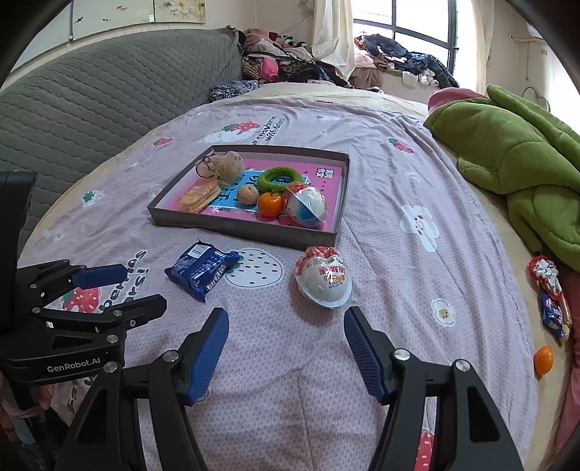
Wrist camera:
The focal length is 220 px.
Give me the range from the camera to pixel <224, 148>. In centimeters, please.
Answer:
about 44.1 centimeters
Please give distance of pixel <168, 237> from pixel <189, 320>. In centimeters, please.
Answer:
about 15.1 centimeters
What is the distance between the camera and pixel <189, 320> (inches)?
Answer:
about 8.1 inches
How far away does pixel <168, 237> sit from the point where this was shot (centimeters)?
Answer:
about 29.8 centimeters
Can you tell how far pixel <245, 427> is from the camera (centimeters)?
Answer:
about 14.0 centimeters
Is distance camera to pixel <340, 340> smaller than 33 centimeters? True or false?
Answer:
true
